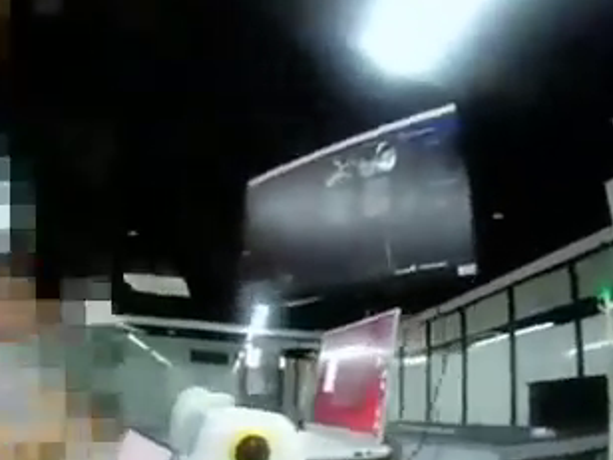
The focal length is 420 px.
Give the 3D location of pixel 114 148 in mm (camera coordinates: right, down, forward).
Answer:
(-1441, -673, 2918)

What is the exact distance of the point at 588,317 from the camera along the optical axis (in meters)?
3.188

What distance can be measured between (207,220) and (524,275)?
3.308m

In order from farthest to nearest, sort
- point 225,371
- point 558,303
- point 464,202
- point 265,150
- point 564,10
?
point 225,371, point 558,303, point 265,150, point 564,10, point 464,202

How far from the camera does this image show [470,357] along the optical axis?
15.898 ft

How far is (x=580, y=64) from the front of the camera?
5.970ft

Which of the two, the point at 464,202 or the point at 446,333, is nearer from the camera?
the point at 464,202

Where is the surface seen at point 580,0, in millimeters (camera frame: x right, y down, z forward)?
(1220, -1197, 1486)

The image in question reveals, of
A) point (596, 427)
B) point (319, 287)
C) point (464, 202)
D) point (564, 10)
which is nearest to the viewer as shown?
point (464, 202)

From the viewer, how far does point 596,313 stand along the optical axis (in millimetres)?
3106

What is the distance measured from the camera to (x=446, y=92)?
2.270 meters

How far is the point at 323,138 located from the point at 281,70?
621 mm

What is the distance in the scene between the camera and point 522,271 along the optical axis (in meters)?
4.125

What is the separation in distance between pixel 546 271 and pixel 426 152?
388.5cm

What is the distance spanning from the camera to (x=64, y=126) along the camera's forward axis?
2664mm

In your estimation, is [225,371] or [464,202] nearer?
[464,202]

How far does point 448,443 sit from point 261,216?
6.268 feet

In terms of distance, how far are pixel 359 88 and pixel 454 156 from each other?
5.731ft

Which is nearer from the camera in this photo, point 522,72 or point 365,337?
point 365,337

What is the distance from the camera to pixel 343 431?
728mm

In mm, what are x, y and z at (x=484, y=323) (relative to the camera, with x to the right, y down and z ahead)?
(2172, 1091, 4712)

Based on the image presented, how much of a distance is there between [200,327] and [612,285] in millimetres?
4728

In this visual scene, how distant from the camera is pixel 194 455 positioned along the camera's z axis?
0.206m
